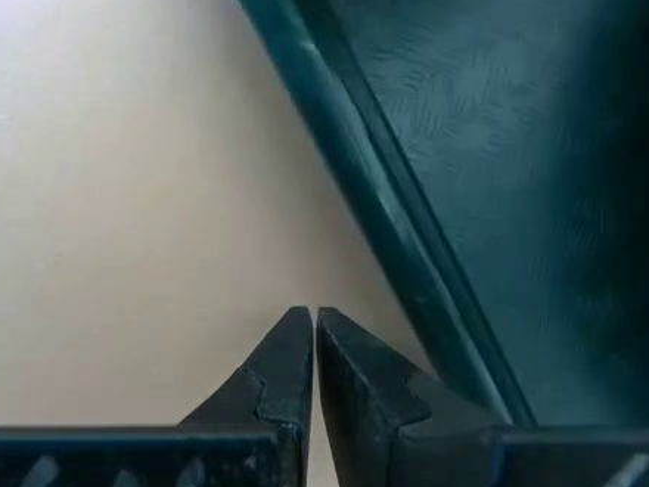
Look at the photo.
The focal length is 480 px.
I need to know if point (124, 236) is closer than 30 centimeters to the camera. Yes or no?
yes
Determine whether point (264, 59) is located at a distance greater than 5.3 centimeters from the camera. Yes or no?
yes
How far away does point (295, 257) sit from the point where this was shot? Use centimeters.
Close to 13.1 centimeters.
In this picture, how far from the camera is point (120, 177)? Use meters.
It's about 0.115 meters away.
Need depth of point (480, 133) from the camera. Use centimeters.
I'd estimate 13.6 centimeters.
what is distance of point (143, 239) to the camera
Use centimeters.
Approximately 11.8 centimeters.
